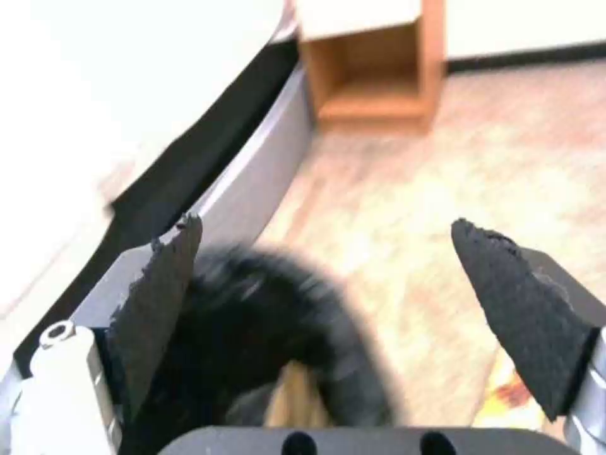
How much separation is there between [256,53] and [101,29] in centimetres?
40.9

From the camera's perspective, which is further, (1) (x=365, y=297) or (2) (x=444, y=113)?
(2) (x=444, y=113)

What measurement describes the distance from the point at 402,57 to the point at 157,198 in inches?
36.32

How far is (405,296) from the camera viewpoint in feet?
2.24

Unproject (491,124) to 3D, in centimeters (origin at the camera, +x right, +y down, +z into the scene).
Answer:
(57.4, -23.9, 94.0)

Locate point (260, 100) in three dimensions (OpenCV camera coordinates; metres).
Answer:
(-0.137, -0.300, 0.957)

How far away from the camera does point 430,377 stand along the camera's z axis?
1.865 feet

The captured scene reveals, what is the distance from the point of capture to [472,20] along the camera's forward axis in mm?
1047

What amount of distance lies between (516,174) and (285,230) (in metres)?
0.63

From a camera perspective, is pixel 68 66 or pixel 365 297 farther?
pixel 365 297

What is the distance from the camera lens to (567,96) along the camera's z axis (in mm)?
912

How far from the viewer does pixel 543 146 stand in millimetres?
826

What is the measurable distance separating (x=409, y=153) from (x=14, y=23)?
0.93 meters

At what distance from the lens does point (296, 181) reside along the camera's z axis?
1059 mm

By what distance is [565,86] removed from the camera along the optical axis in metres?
0.94

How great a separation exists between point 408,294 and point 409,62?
0.74m

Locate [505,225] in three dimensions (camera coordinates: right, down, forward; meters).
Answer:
(0.469, -0.006, 0.714)

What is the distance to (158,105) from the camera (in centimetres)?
64.6

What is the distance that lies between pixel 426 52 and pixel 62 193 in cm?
92.8

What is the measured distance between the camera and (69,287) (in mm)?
556

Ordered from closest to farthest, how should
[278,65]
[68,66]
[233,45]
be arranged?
[68,66] < [233,45] < [278,65]

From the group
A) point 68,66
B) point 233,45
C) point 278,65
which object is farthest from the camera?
point 278,65

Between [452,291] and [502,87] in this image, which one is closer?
[452,291]
